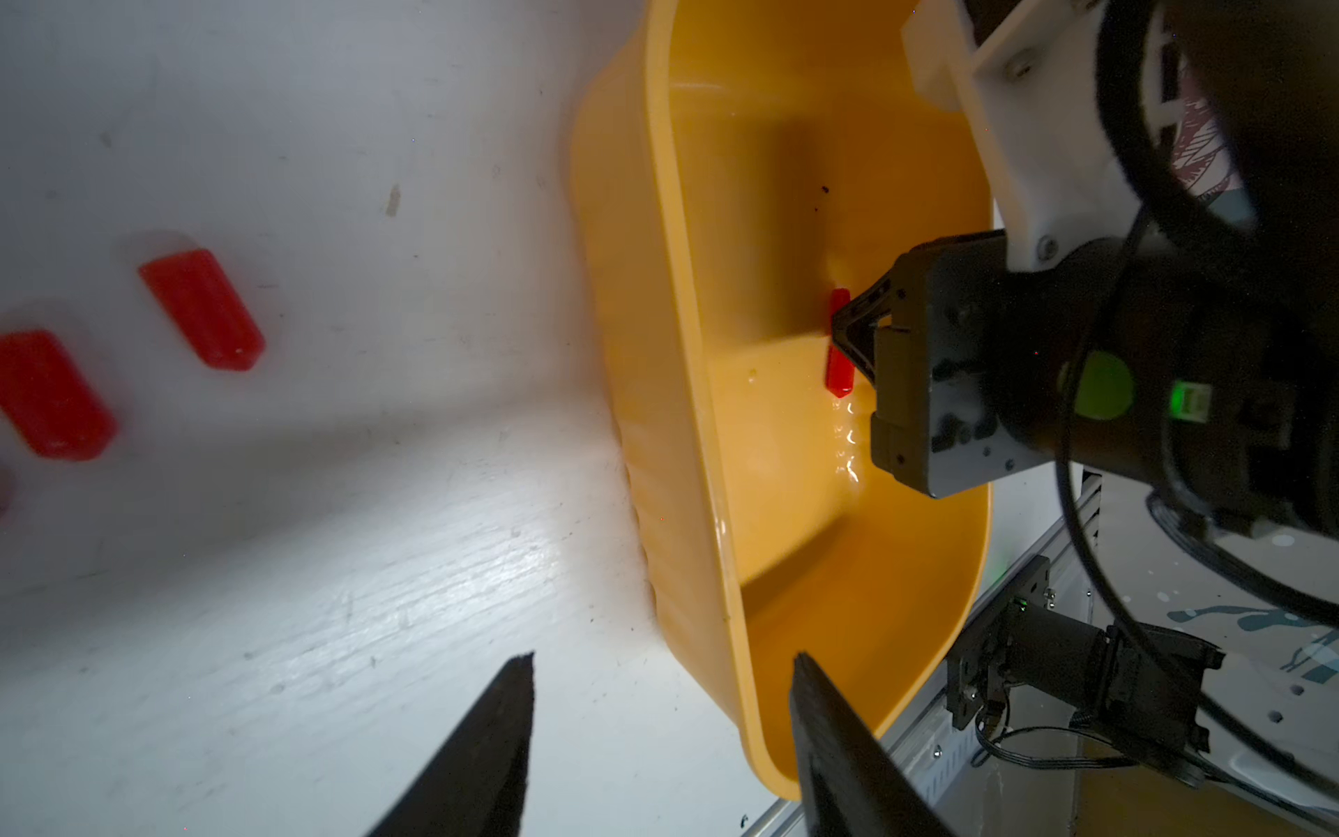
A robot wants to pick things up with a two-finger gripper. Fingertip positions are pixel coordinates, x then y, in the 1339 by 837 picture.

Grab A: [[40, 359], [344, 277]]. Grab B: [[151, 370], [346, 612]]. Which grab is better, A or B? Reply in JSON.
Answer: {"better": "A", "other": "misses"}

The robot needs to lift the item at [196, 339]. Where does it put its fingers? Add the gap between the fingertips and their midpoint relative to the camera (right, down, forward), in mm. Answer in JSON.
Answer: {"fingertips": [[112, 350], [301, 285]], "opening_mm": 35, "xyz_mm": [-99, -20, 103]}

